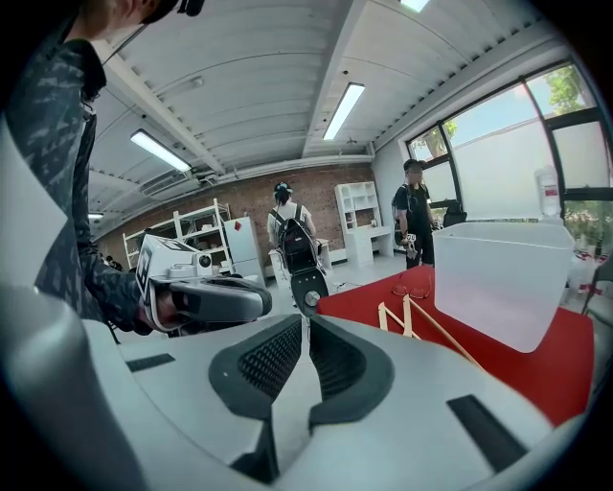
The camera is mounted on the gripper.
pixel (371, 137) z-depth	2.86 metres.
measured distance pixel (332, 278) to pixel (218, 119)	3.37 metres.
depth to pixel (288, 123)	2.06 metres.
farther from viewpoint pixel (218, 119) vs pixel (332, 278)	Pixel (332, 278).
range pixel (426, 155) to pixel (371, 137)	1.35 metres.
